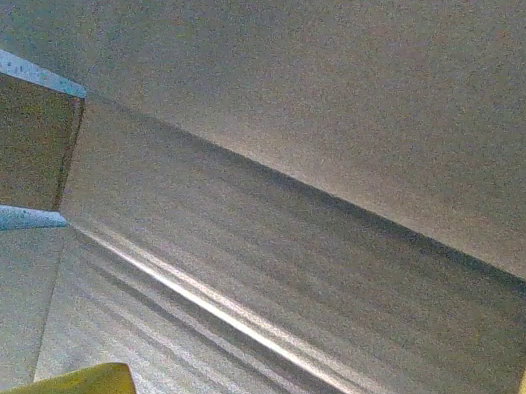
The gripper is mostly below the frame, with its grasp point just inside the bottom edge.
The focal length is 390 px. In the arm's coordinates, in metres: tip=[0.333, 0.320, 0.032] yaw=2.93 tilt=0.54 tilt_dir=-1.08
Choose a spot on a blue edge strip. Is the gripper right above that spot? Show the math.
Blue edge strip: at (14, 218)
Where the gripper would land: (353, 353)
Offset right in the picture ≈ -0.149 m
Offset up in the picture ≈ 0.040 m
Picture right, in the arm's axes = (cos(yaw), sin(yaw)) = (cos(2.93), sin(2.93)) = (-0.978, 0.210)
Picture up, in the arm's axes = (-sin(yaw), cos(yaw)) = (-0.210, -0.978)
Move = offset right × picture right + offset up × picture up = -0.149 × (-0.978, 0.210) + 0.040 × (-0.210, -0.978) = (0.137, -0.070) m
Target = tip + move = (0.333, 0.320) + (0.137, -0.070) = (0.470, 0.250) m
Distance to move = √(0.137² + (-0.070)²) = 0.154 m
Lined up (within 0.02 m)? 0.154 ≥ 0.02, so no
